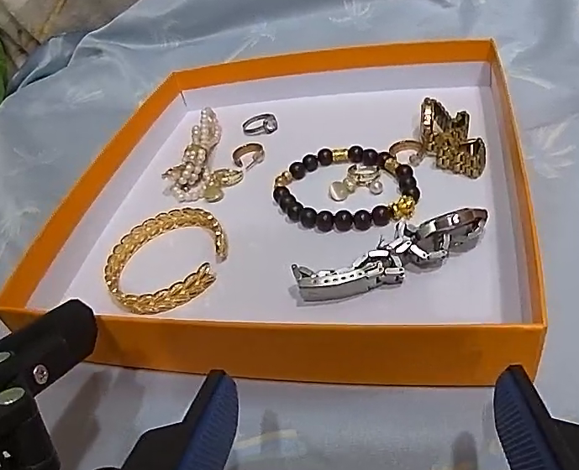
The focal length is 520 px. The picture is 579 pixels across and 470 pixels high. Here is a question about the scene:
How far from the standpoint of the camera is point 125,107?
39.7 centimetres

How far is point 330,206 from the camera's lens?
237 mm

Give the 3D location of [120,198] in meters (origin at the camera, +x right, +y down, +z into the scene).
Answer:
(-0.095, -0.021, 0.282)

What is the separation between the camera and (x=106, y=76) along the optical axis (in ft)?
1.431

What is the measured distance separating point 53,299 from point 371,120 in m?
0.193

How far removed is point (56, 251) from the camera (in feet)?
0.765

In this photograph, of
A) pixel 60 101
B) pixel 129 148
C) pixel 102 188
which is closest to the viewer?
pixel 102 188

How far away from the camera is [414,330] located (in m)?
0.136

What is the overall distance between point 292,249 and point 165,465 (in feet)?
0.472

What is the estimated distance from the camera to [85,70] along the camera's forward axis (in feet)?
1.497

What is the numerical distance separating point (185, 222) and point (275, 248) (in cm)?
5.3

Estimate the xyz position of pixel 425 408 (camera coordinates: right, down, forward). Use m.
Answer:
(0.041, 0.053, 0.149)

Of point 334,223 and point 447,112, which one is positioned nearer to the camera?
point 334,223

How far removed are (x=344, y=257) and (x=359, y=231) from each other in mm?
16

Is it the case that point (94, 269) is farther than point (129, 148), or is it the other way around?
point (129, 148)

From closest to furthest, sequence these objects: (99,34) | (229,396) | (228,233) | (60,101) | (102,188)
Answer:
1. (229,396)
2. (228,233)
3. (102,188)
4. (60,101)
5. (99,34)

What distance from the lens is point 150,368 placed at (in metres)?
0.185

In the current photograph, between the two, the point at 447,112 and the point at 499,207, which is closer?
the point at 499,207

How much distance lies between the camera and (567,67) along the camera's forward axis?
0.883 ft

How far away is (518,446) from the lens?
92 mm

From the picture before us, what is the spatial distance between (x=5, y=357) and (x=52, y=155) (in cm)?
27.6

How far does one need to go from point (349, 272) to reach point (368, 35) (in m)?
0.223

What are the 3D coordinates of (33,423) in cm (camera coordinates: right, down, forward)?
(-5.7, 4.0, 9.8)
